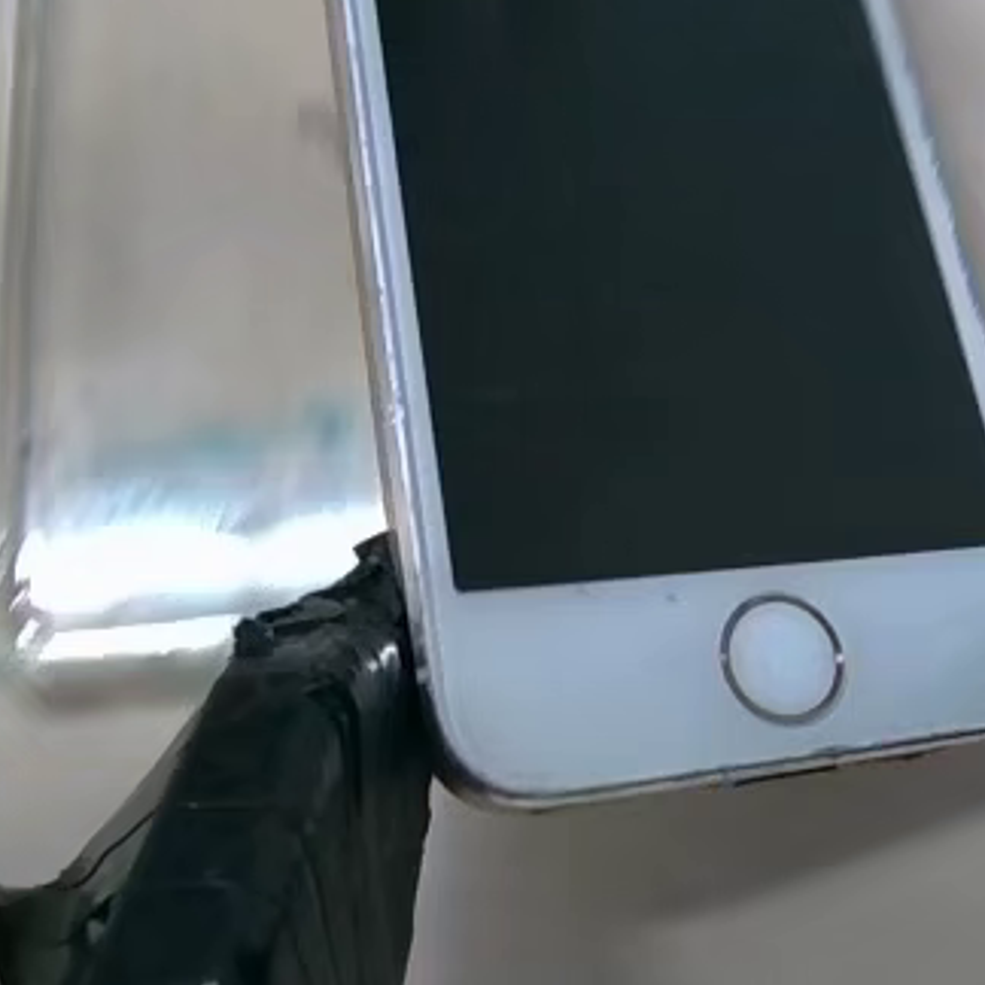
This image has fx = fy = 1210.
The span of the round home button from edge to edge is 0.01m.
